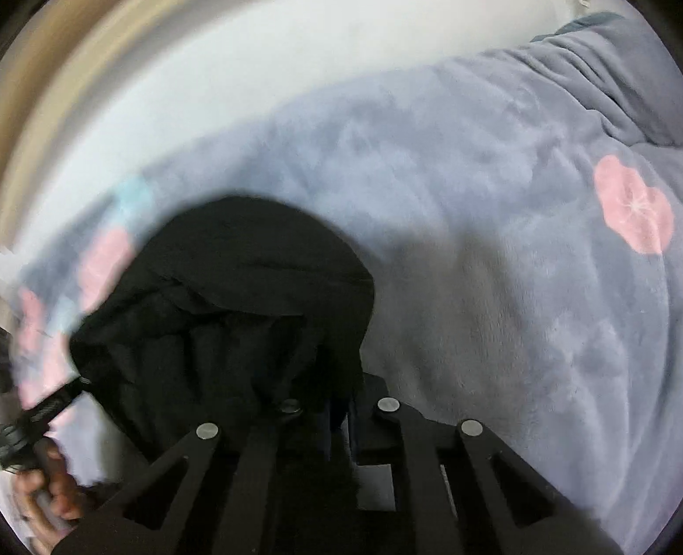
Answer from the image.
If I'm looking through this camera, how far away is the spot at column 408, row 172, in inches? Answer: Roughly 8.6 inches
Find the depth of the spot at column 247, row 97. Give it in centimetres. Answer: Roughly 31.7 centimetres
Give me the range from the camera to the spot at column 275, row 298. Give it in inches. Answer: Roughly 5.7 inches
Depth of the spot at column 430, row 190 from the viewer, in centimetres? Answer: Roughly 20.9 centimetres
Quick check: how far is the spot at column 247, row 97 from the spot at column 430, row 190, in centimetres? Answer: Roughly 30.7 centimetres
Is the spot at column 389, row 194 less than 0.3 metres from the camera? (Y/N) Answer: Y
